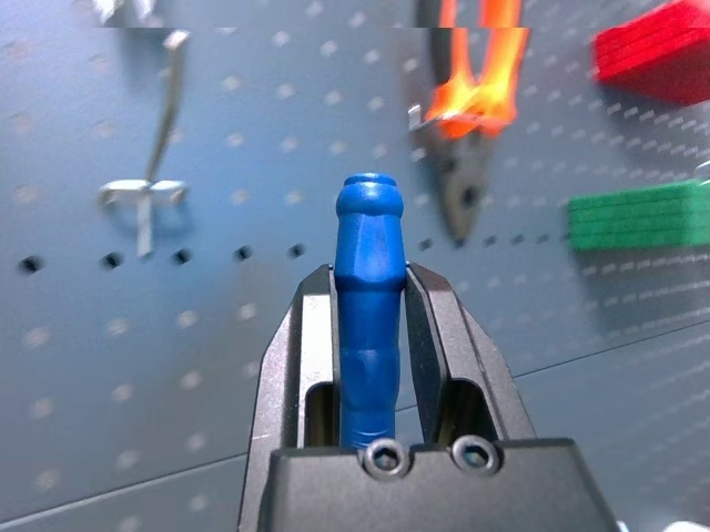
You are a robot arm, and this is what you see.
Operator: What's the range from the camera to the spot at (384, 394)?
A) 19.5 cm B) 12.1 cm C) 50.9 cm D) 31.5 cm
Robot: B
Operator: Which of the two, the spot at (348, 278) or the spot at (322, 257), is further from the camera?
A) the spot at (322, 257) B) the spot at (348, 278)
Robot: A
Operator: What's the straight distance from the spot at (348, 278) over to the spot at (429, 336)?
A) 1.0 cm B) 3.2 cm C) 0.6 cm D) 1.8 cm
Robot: B
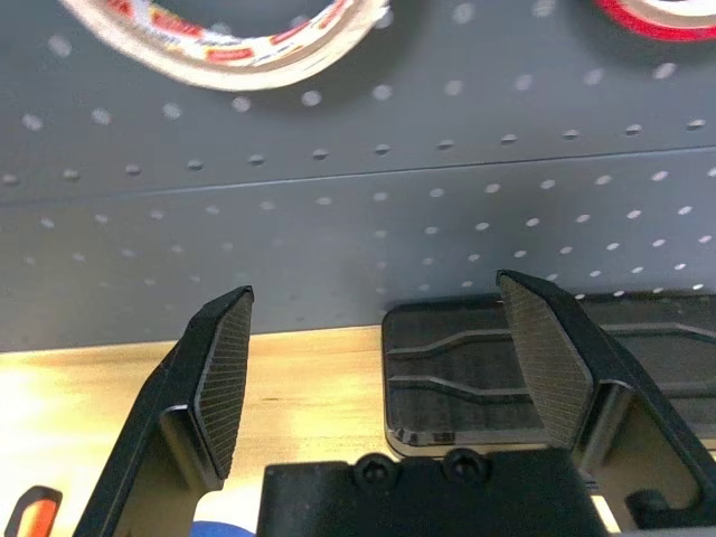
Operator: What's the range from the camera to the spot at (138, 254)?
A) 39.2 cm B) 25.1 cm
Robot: B
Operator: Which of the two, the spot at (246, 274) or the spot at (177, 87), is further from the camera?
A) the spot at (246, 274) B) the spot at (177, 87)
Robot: A
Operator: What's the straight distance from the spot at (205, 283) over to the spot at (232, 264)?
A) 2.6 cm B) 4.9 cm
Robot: A
